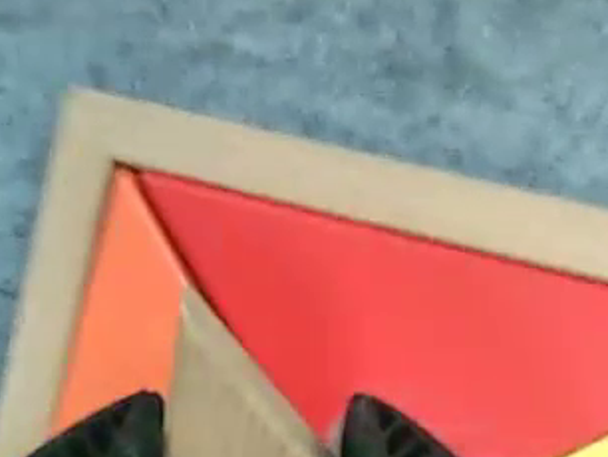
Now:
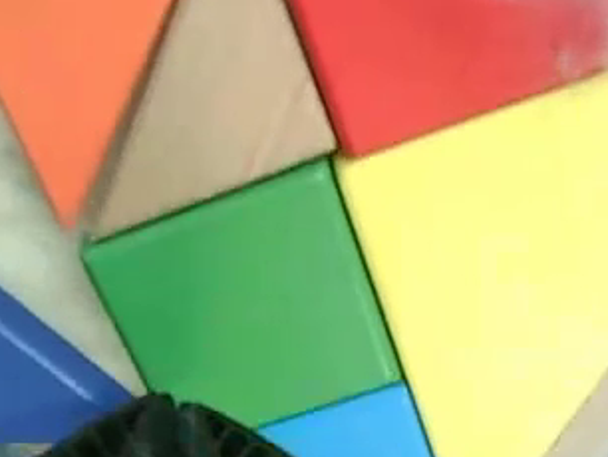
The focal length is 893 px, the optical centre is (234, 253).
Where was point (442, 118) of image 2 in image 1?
out of view
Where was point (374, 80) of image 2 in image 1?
out of view
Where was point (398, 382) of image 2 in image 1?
out of view
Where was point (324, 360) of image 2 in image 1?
out of view
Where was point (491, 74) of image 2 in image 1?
out of view
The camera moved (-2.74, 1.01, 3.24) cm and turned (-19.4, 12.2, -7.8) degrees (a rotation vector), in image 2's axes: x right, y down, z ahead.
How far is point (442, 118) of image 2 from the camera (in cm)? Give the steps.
Match in image 1: out of view, so can't triangulate
Estimated depth ≈ 11.1 cm
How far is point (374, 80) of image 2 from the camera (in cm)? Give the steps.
Match in image 1: out of view, so can't triangulate
Estimated depth ≈ 10.9 cm
